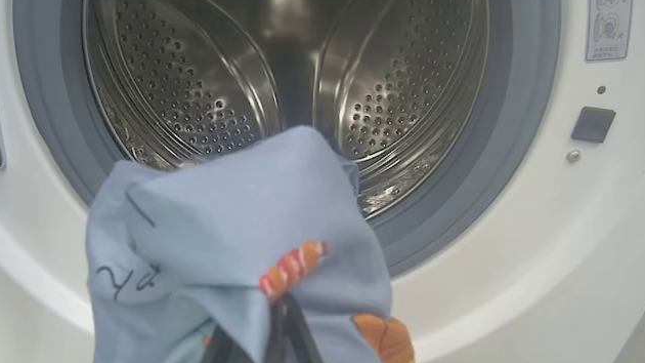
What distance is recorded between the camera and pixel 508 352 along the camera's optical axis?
383mm

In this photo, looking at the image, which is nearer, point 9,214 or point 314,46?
point 9,214

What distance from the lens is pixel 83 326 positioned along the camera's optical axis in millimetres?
358

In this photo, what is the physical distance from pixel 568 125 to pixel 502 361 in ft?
0.596

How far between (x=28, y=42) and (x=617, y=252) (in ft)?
1.320

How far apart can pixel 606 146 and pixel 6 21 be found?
37.5 centimetres

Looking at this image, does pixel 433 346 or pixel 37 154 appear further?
pixel 433 346

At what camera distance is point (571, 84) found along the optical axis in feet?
1.046

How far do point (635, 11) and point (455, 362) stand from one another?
26.2cm

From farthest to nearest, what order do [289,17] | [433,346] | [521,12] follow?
[289,17] > [433,346] > [521,12]

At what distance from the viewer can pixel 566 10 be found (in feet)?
0.980

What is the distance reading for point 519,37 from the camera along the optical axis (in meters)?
0.304

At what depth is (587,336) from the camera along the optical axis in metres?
0.374

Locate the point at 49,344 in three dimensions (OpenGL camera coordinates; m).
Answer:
(-0.212, -0.126, -0.362)

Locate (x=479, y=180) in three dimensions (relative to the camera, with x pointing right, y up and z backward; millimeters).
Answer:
(104, 0, -346)

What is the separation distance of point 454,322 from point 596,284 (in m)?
0.101

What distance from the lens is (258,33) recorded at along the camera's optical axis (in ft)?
2.011

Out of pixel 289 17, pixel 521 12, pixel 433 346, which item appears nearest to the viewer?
pixel 521 12

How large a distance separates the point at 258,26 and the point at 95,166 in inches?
13.50

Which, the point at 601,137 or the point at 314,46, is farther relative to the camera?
the point at 314,46

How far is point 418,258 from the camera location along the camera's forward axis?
37.3 centimetres

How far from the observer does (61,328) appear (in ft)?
1.168

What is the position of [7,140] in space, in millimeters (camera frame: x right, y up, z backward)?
(-206, 27, -309)
